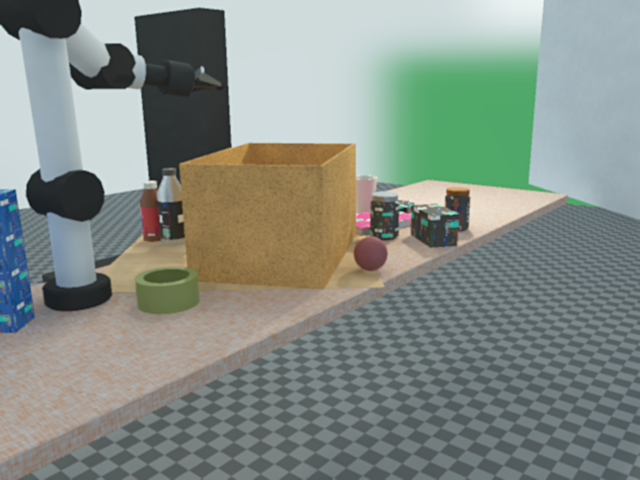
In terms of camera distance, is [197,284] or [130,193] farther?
[130,193]

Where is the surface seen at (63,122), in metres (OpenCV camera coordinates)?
(-0.397, -0.182, 0.910)

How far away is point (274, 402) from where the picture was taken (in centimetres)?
204.6

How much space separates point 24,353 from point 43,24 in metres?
0.469

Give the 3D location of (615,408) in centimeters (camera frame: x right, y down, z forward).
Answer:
(99.4, 56.7, 198.0)

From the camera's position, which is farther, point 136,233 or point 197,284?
point 136,233

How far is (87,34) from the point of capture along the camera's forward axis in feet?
3.193

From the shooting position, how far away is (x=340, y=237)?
1.198 metres

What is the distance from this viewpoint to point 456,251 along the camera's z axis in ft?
4.294

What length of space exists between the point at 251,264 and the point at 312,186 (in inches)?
7.33

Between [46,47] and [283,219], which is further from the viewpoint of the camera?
[283,219]

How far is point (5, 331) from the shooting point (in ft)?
2.897

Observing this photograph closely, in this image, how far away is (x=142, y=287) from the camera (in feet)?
3.103

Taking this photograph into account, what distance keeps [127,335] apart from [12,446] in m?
0.275

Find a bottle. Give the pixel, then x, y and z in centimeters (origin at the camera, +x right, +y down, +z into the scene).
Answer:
(150, 212), at (-39.3, -6.4, 136.3)

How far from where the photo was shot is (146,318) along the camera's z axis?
0.932 m

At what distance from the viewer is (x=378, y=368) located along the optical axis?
2278mm

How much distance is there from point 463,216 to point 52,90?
0.937m
